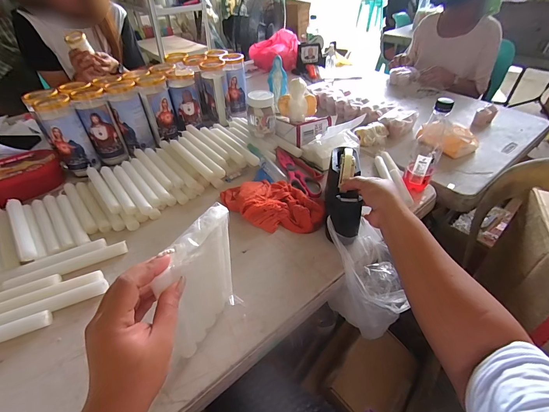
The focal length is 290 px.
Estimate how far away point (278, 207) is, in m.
0.573
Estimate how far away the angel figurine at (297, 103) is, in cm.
75.6
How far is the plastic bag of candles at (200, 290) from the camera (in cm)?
36.5
